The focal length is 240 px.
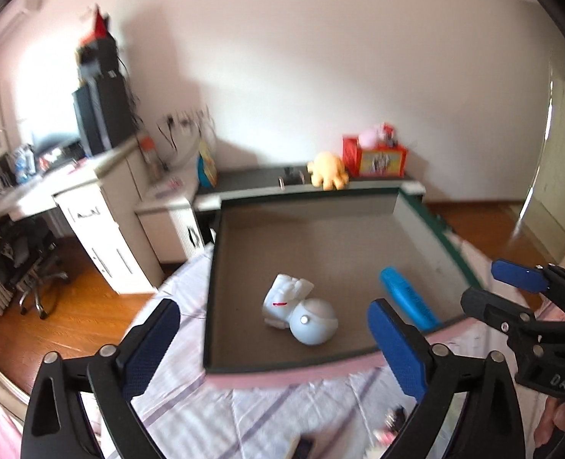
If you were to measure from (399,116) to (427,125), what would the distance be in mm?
251

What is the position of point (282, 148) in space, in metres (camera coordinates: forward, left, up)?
(1.273, -0.001, 0.459)

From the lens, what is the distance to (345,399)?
0.538ft

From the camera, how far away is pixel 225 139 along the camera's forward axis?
1.197 meters

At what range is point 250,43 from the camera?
35.36 inches

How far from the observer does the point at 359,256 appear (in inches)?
11.88

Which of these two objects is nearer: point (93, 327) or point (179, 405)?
point (179, 405)

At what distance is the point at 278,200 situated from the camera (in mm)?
334

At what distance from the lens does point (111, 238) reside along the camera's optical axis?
0.846 meters

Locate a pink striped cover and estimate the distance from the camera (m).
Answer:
(216, 413), 0.153 m

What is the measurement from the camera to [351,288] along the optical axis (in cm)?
26.0

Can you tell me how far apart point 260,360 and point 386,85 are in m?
1.456

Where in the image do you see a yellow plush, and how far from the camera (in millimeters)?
[328, 170], 1069 millimeters

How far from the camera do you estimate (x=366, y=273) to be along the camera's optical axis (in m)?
0.277

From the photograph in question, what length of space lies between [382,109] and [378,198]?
1147 mm

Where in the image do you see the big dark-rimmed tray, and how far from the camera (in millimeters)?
(308, 227), 350 millimeters

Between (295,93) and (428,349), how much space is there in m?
1.277

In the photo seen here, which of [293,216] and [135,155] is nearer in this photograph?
[293,216]

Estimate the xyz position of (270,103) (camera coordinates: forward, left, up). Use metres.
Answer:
(1.110, 0.056, 0.665)

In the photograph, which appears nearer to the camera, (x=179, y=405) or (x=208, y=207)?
(x=179, y=405)

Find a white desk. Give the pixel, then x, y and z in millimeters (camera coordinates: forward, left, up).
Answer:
[98,211], at (751, 757, 79)
